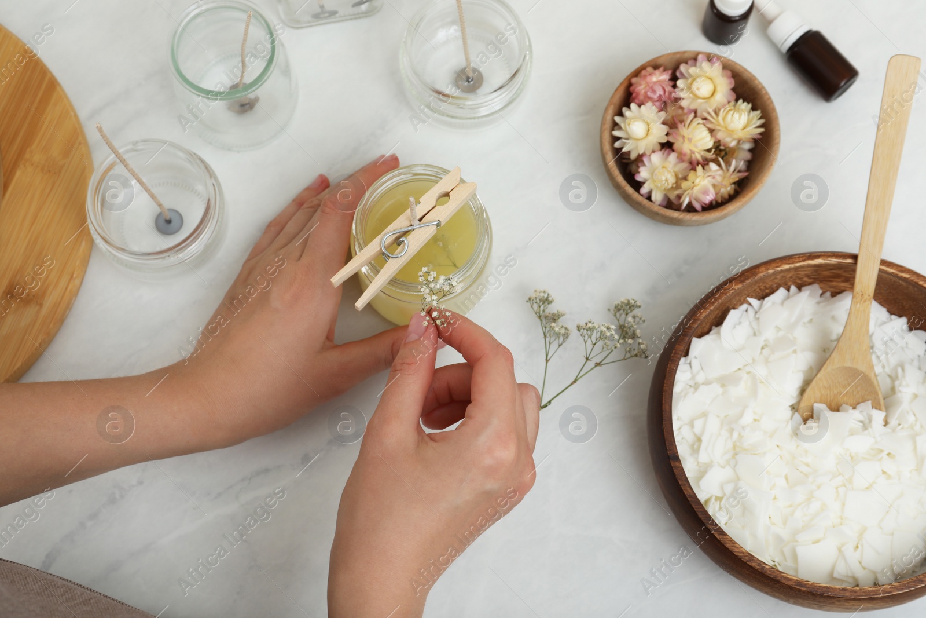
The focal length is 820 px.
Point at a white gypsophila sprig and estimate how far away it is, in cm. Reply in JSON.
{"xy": [589, 336], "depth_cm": 43.8}
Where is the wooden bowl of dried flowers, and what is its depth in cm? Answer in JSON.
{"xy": [690, 138], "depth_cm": 42.4}
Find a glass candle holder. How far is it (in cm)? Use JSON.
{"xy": [436, 254], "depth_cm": 40.2}
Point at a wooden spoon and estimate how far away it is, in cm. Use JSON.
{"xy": [884, 177], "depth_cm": 40.2}
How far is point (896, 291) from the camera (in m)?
0.411
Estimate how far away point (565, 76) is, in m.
0.473
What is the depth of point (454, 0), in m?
0.462
